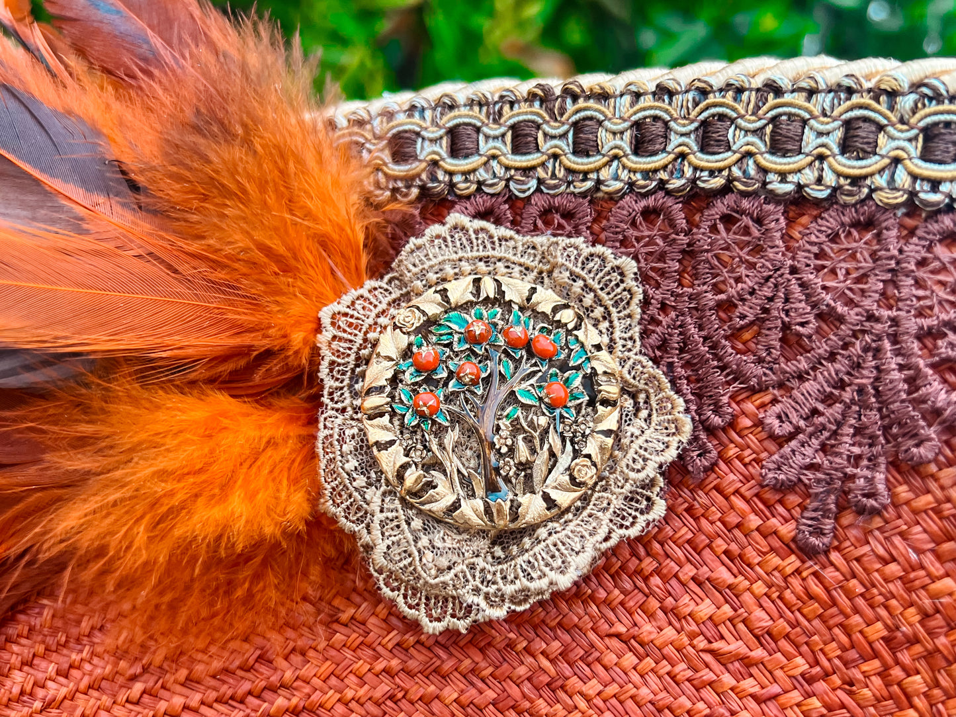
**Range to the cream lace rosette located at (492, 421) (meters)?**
Approx. 0.100 meters

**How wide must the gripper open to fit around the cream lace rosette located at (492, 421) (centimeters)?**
Approx. 5.4 centimeters

